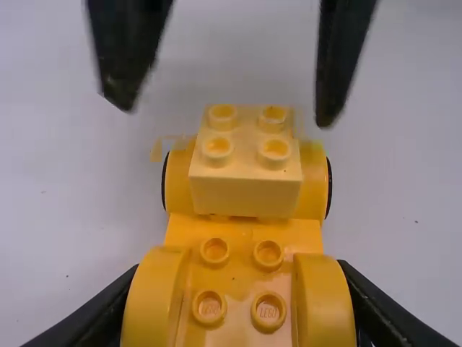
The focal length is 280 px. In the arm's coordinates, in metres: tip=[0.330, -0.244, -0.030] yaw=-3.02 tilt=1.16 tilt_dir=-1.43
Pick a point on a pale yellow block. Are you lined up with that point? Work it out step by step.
Pale yellow block: pixel (245, 190)
Where the gripper would land if lowered vertically: (238, 278)
Gap right in the image: about 0.004 m
Gap up in the image: about 0.016 m
Image right, in the arm's axes = (cos(yaw), sin(yaw)) = (cos(-3.02), sin(-3.02)) = (-0.993, -0.121)
Image up, in the arm's axes = (-sin(yaw), cos(yaw)) = (0.121, -0.993)
Move = gap right * image right + gap up * image up = 0.004 * (-0.993, -0.121) + 0.016 * (0.121, -0.993) = (-0.002, -0.016) m
Target = tip + move = (0.330, -0.244) + (-0.002, -0.016) = (0.328, -0.260) m
Distance to move = sqrt((-0.002)^2 + (-0.016)^2) = 0.016 m
Lined up (within 0.02 m)? 0.016 < 0.02, so yes
